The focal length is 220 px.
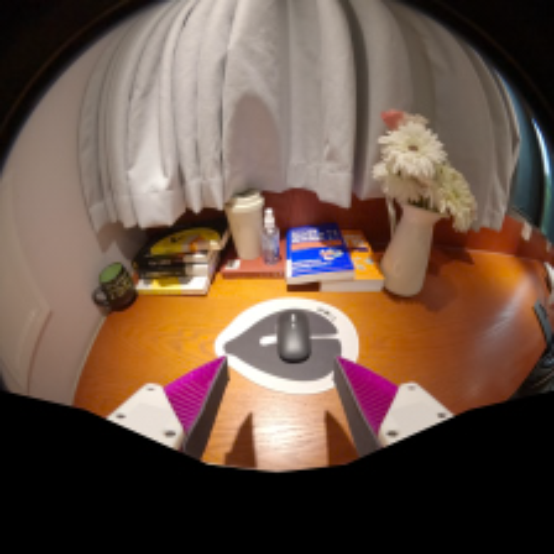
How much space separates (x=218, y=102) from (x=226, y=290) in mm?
405

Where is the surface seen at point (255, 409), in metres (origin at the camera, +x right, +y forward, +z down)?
(-0.034, 0.292, 0.208)

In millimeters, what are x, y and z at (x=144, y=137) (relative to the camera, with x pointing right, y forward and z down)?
(-250, 281, -262)

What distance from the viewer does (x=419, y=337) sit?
1.182 feet

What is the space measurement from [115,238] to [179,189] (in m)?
0.306

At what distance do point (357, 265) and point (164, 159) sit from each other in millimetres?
462

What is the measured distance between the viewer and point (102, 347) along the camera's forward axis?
0.363 m

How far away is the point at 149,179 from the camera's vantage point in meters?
0.319

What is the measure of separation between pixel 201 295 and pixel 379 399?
0.462 meters

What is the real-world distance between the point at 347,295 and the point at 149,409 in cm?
44.8

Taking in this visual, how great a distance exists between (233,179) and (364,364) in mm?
430

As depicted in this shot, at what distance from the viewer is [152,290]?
486 mm

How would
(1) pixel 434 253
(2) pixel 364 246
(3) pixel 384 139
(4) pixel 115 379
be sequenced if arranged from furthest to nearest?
(1) pixel 434 253, (2) pixel 364 246, (4) pixel 115 379, (3) pixel 384 139

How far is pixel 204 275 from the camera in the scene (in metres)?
0.493

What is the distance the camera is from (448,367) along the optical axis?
29.2 centimetres

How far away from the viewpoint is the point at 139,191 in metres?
0.324

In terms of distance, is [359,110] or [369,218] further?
[369,218]

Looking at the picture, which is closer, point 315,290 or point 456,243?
point 315,290

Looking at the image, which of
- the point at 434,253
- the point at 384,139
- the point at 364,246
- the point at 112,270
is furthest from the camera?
the point at 434,253

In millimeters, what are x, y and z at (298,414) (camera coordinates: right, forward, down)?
(32, 282, 212)

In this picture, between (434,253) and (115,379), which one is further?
(434,253)

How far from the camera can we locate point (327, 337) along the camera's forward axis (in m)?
0.384

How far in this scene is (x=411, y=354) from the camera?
1.095ft
